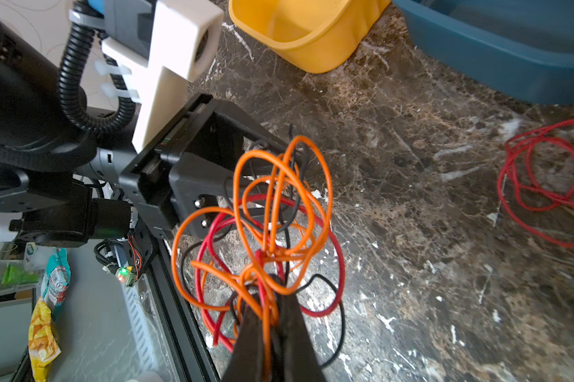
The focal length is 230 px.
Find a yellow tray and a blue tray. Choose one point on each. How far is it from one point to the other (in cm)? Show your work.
Yellow tray: at (309, 12), depth ≈ 27.4 cm
Blue tray: at (513, 27), depth ≈ 16.5 cm
Gap in the image plane ≈ 15.3 cm
Depth gap = 27.4 − 16.5 = 10.9 cm
Total distance = √(gap in the image plane² + depth gap²) = √(15.3² + 10.9²) = 18.8 cm
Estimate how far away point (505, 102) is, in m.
0.162
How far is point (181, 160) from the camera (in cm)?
13.9
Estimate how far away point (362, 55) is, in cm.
23.0
